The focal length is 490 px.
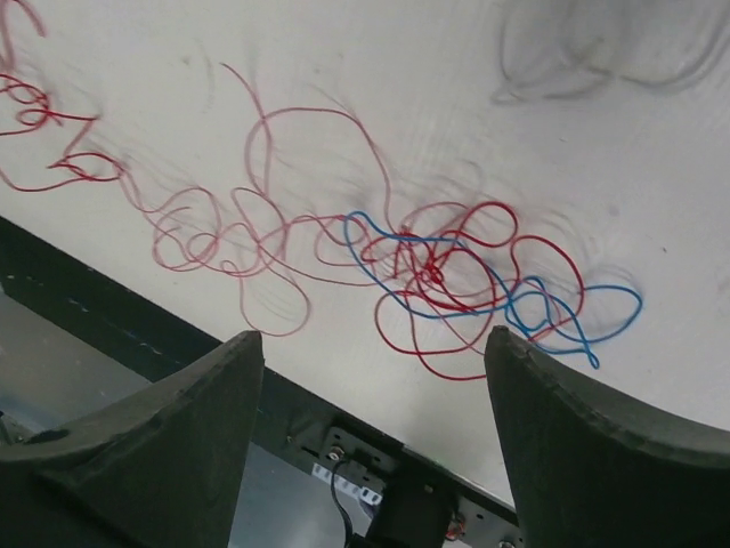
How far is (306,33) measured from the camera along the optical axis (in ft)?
0.812

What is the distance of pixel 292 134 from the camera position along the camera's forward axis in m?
0.285

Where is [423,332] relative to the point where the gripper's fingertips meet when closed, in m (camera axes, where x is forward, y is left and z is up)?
(0.180, -0.037, -0.020)

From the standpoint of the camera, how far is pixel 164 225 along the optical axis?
378 mm

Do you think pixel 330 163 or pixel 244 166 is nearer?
pixel 330 163

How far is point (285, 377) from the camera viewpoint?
1.393 feet

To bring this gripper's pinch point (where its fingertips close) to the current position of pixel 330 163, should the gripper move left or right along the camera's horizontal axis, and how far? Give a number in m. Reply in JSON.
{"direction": "left", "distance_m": 0.022}

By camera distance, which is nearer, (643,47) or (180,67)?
(643,47)

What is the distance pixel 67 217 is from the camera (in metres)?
0.427

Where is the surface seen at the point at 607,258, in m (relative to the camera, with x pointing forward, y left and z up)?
(0.247, -0.123, 0.008)

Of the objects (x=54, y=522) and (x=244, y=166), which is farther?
(x=244, y=166)

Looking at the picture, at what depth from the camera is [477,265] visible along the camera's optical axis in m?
0.281

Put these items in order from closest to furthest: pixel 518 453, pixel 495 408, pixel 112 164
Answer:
pixel 518 453
pixel 495 408
pixel 112 164

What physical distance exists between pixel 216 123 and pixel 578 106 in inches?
8.11

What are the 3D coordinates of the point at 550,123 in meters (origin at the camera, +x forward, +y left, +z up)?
(0.223, -0.085, 0.069)

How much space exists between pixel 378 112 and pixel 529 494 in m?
0.201

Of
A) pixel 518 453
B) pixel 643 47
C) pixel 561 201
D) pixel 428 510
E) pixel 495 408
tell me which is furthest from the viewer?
pixel 428 510

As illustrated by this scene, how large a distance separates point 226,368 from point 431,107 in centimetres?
17.7

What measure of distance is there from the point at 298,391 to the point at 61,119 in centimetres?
27.7

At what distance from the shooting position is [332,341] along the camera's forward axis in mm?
373

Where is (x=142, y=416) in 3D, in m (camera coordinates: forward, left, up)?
(0.083, 0.037, -0.024)

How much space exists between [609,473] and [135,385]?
1.905 feet

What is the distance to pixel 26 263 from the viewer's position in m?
0.505

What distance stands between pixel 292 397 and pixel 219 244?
15.7cm

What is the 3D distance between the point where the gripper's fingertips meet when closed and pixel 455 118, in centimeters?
13.8

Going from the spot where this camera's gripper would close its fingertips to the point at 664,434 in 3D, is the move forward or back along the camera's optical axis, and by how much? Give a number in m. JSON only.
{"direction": "back", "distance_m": 0.081}

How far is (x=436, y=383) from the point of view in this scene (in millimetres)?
350
